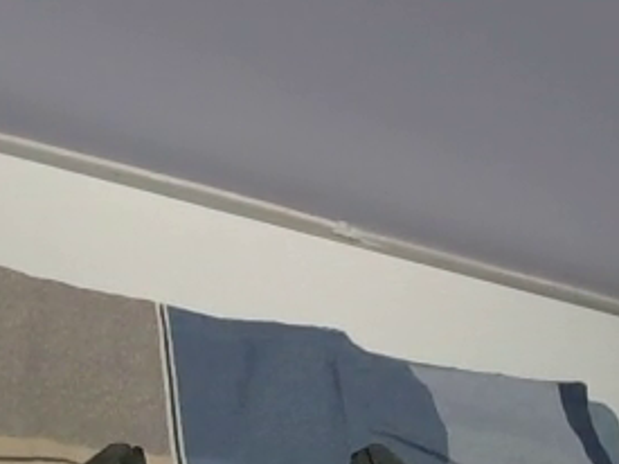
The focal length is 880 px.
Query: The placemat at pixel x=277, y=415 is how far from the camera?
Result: 0.579 meters.
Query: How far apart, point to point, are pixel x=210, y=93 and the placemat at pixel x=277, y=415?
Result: 0.261 meters.
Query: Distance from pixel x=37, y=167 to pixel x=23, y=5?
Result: 0.115 meters.
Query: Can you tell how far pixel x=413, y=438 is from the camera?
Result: 0.620 meters.
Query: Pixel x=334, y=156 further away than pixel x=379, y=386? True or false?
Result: True.
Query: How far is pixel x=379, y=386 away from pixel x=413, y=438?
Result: 0.047 meters.
